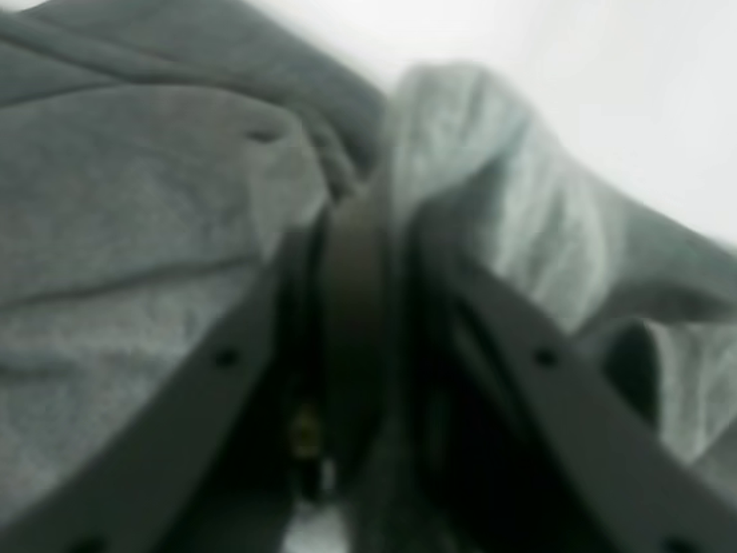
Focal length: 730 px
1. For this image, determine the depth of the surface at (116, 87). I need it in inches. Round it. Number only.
13
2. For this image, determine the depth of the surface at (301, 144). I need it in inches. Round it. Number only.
12
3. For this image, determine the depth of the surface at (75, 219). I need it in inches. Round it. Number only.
12
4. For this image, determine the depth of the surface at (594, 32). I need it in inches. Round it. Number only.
14
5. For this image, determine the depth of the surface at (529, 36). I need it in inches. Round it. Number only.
14
